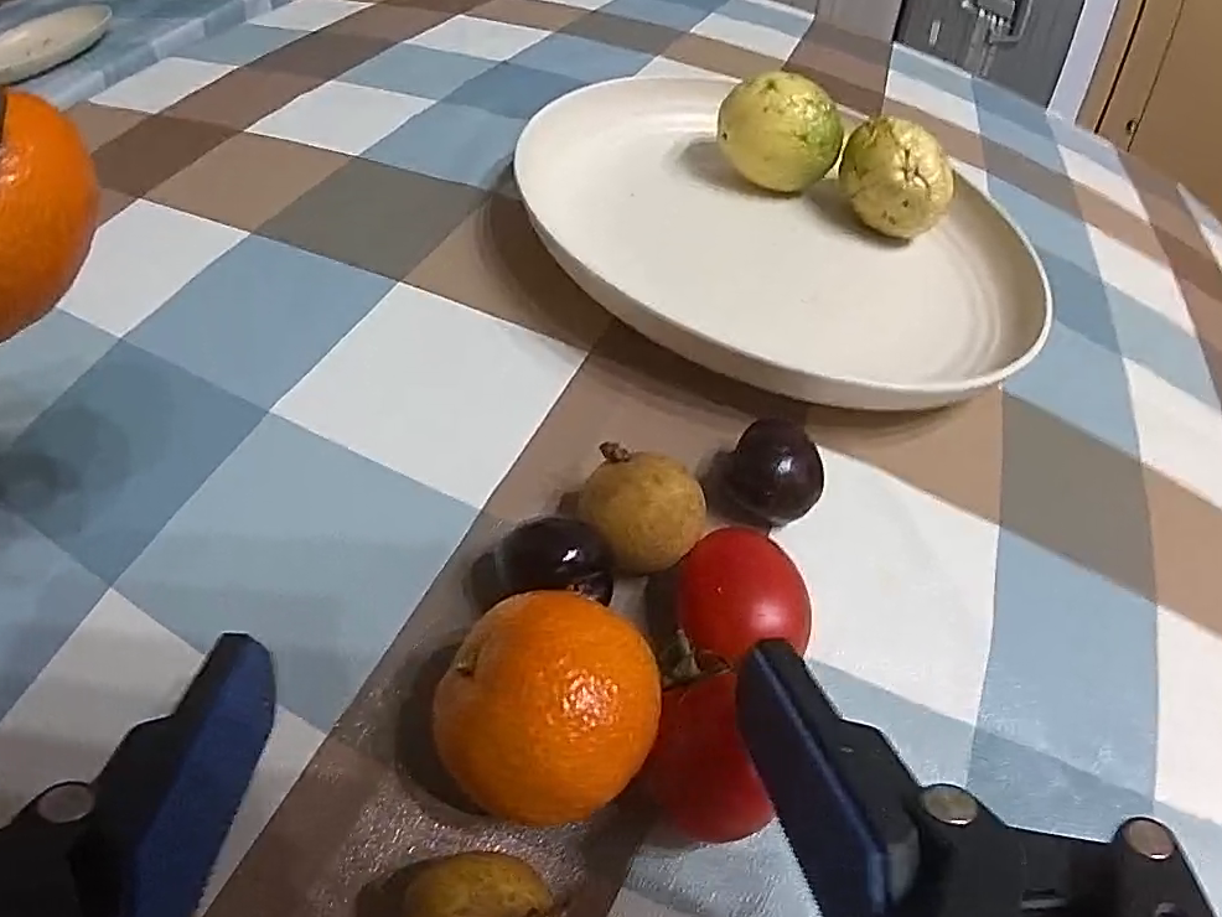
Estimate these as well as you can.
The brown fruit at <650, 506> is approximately 2.8 cm in width.
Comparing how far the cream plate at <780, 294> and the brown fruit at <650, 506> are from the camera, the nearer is the brown fruit.
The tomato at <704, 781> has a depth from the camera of 12.3 cm.
